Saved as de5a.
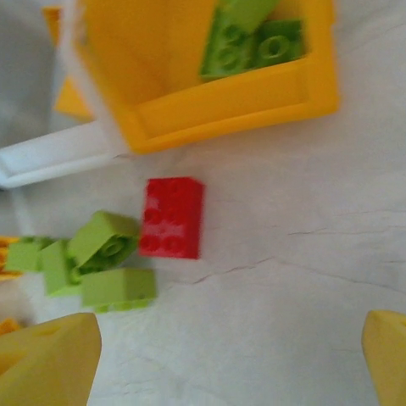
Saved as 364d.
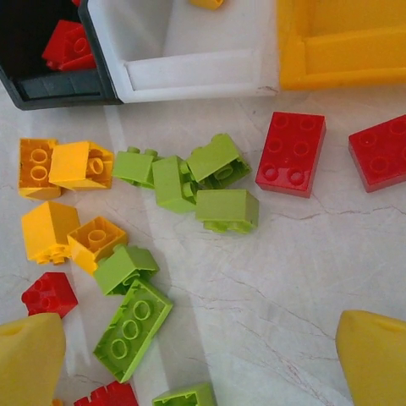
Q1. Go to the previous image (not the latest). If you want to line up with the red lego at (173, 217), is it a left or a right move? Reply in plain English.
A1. Easy: left.

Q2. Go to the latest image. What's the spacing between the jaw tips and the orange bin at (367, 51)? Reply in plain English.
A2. About 0.168 metres from the orange bin at (367, 51).

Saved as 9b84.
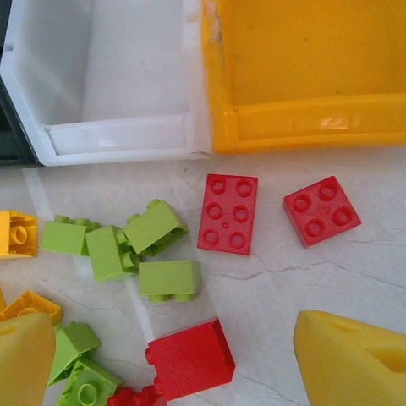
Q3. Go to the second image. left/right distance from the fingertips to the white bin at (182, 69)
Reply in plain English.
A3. Probably 0.010 metres left.

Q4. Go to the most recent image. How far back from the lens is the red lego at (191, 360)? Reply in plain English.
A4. Maybe 0.178 metres.

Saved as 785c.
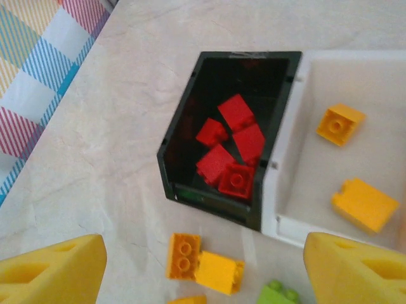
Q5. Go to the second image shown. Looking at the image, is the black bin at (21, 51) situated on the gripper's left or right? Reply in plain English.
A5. Looks like left.

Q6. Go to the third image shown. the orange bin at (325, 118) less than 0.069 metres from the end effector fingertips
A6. no

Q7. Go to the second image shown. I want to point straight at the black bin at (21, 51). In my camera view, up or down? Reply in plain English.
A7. In the picture, up.

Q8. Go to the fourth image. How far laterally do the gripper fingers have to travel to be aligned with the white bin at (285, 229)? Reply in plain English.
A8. 0.076 metres right to line up with the white bin at (285, 229).

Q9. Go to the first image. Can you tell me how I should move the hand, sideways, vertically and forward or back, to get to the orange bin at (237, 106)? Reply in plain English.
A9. Head 0.005 metres right, 0.042 metres up and 0.106 metres forward.

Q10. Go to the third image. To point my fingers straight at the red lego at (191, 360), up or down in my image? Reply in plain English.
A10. Down, toward the red lego at (191, 360).

